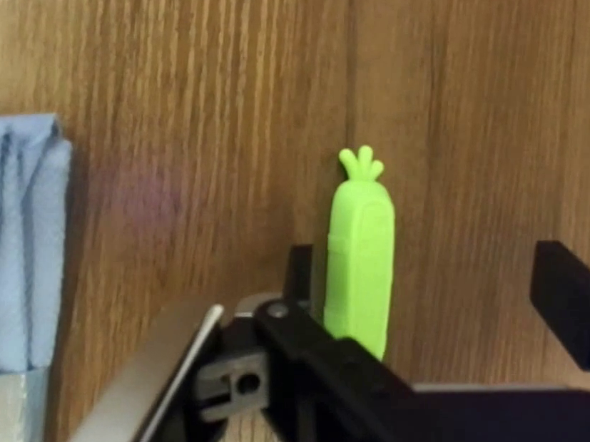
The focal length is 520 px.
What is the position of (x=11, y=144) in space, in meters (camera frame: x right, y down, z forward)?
(-0.063, -0.017, 0.123)

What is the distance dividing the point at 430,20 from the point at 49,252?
14.0cm

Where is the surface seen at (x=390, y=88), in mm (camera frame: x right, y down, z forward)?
(33, -46, 178)

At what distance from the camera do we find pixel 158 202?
0.159m

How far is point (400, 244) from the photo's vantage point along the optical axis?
18.6 centimetres

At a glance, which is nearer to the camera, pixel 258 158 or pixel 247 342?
pixel 247 342

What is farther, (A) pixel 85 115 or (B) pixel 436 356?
(B) pixel 436 356

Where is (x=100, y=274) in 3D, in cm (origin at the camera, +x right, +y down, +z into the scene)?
(-5.5, 1.5, 15.6)

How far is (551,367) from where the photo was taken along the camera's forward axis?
0.705ft

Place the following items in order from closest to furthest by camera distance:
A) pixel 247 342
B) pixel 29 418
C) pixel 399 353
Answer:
pixel 247 342 < pixel 29 418 < pixel 399 353

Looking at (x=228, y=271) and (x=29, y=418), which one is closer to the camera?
(x=29, y=418)

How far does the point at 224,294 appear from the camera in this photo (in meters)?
0.168

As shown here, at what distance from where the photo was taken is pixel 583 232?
21.3 centimetres

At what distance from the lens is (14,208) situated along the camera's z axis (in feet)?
0.416

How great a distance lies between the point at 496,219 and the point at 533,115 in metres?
0.044

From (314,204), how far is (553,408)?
0.333 ft

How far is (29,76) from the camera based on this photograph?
145mm

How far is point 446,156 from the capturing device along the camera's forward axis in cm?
18.8

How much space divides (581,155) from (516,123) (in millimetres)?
37

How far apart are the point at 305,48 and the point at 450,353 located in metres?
0.125

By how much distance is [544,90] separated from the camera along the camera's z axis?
199mm

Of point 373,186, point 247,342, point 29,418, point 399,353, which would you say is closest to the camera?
point 247,342

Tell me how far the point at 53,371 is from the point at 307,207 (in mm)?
88
